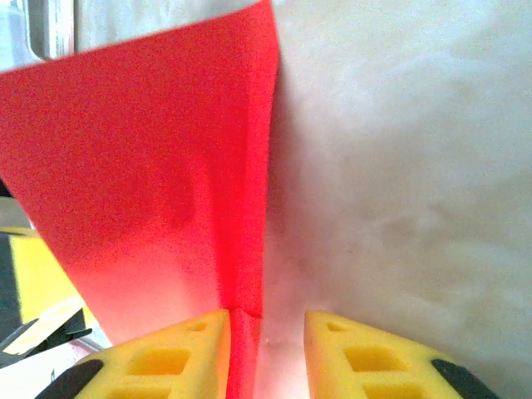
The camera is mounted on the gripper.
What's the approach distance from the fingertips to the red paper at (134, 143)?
29 mm.
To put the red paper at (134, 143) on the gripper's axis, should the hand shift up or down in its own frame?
Up.
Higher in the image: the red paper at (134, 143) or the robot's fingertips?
The red paper at (134, 143).
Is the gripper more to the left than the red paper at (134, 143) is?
No.
